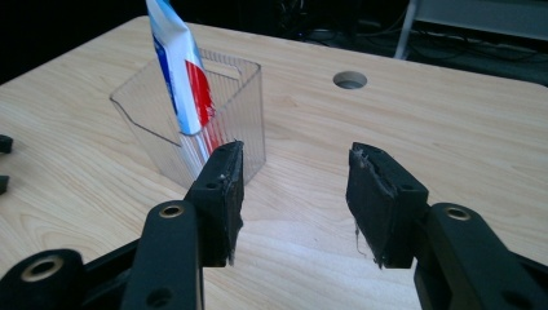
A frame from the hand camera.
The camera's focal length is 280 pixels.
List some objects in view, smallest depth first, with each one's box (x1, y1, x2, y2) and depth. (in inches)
- toothpaste tube: [146, 0, 215, 134]; 9.9 in
- clear plastic container: [111, 49, 266, 189]; 10.7 in

